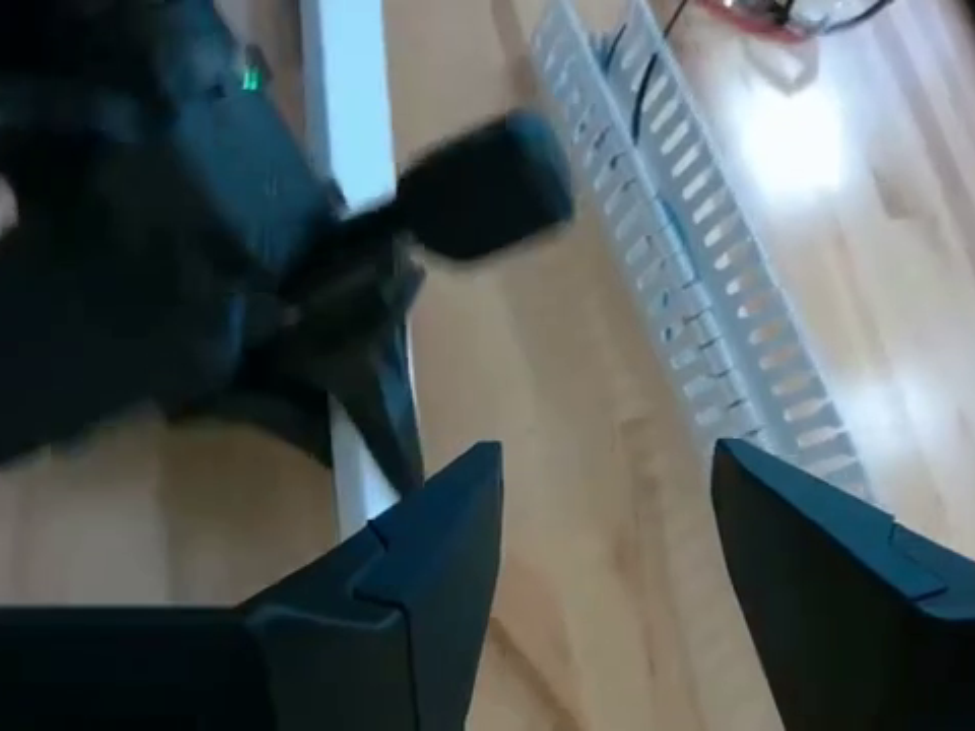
Prompt: Check whether the long white slotted strip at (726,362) sits less than 0.3 m away from the jaw tips.
A. No
B. Yes
Response: B

